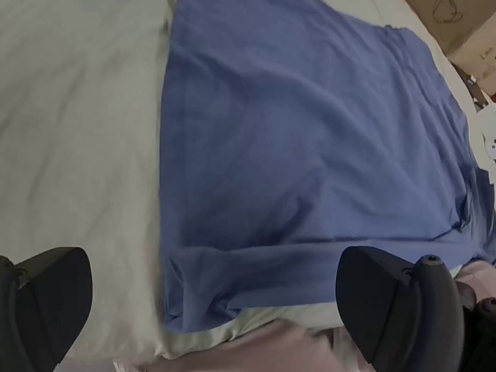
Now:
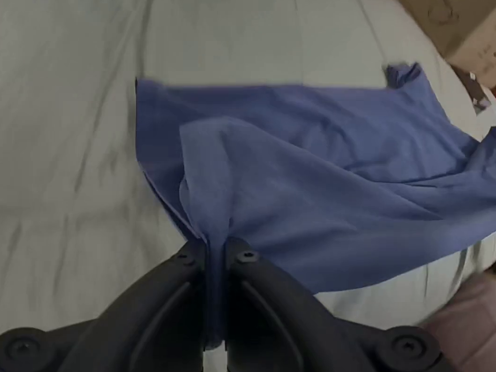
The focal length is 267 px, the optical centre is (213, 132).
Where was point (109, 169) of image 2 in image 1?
[115, 74]
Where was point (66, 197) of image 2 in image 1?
[64, 97]
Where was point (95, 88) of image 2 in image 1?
[109, 7]
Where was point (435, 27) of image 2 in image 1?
[439, 24]
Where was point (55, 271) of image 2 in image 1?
[35, 174]
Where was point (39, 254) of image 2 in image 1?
[20, 153]
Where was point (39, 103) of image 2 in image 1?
[49, 14]
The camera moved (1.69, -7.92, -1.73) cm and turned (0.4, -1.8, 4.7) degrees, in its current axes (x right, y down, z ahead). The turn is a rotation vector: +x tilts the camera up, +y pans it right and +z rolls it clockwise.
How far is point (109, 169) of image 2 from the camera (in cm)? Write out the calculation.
In image 1: (115, 74)
Lens distortion: too large to triangulate
Depth ≈ 24.6 cm
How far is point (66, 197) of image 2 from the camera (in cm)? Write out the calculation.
In image 1: (64, 97)
Lens distortion: too large to triangulate
Depth ≈ 22.2 cm
